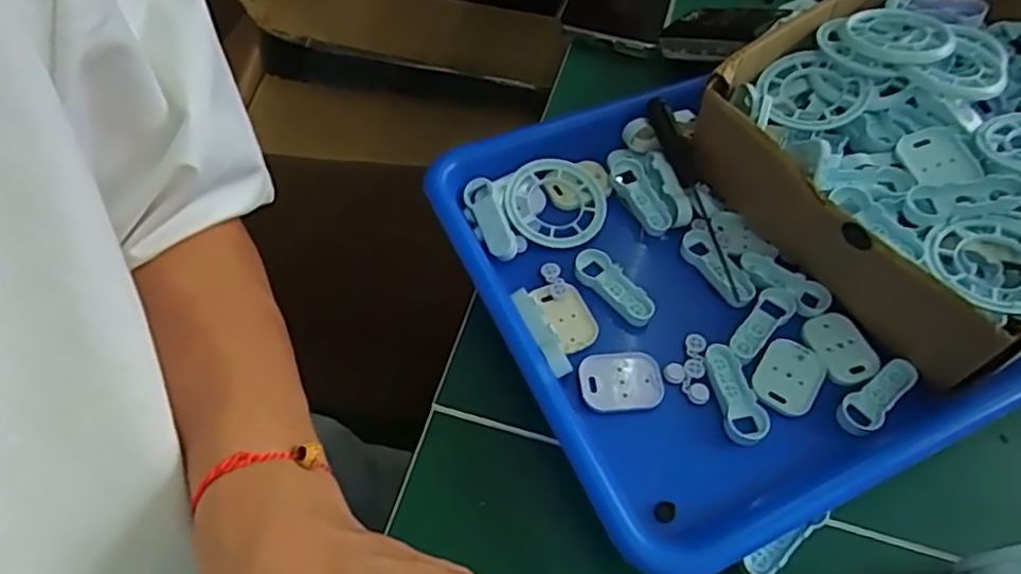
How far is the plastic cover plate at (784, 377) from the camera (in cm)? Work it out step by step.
Opposite edges: (806, 347), (773, 409)
True span ≈ 3.5 cm
Apparent span = sqrt((806 - 773)^2 + (409 - 347)^2) = 70 px
Focal length ≈ 690 px
Depth = focal length * true span / apparent span = 690 * 3.5 / 70 = 34.5 cm
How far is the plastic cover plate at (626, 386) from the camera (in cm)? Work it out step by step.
Opposite edges: (579, 382), (663, 382)
True span ≈ 4.1 cm
Apparent span = 663 - 579 = 84 px
Depth = focal length * true span / apparent span = 690 * 4.1 / 84 = 33.7 cm
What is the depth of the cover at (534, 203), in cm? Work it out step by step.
Opposite edges: (504, 203), (607, 203)
True span ≈ 5.8 cm
Apparent span = 607 - 504 = 103 px
Depth = focal length * true span / apparent span = 690 * 5.8 / 103 = 38.9 cm
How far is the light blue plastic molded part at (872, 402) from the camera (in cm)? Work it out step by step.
Opposite edges: (842, 427), (916, 369)
True span ≈ 4.5 cm
Apparent span = sqrt((916 - 842)^2 + (427 - 369)^2) = 94 px
Depth = focal length * true span / apparent span = 690 * 4.5 / 94 = 33.0 cm
